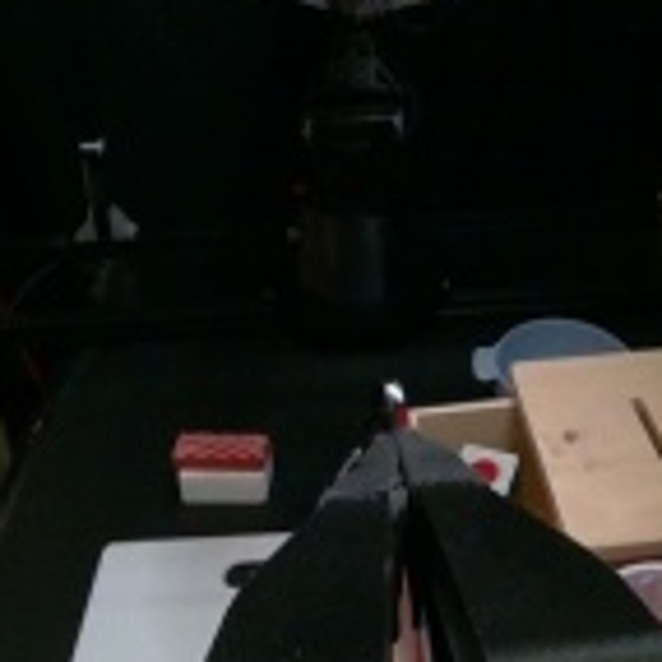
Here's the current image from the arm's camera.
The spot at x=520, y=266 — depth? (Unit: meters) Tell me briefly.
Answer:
From the lens, the spot at x=520, y=266 is about 0.859 meters away.
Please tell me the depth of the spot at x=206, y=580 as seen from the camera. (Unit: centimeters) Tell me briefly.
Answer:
The estimated depth of the spot at x=206, y=580 from the camera is 54.4 centimeters.
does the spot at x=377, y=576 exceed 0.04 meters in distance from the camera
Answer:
yes
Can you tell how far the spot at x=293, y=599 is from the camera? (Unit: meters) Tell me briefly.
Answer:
From where the picture was taken, the spot at x=293, y=599 is about 0.084 meters away.
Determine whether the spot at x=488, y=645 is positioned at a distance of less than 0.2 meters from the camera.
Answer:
yes
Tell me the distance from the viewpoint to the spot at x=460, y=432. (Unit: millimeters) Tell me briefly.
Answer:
From where the picture was taken, the spot at x=460, y=432 is about 523 millimeters away.
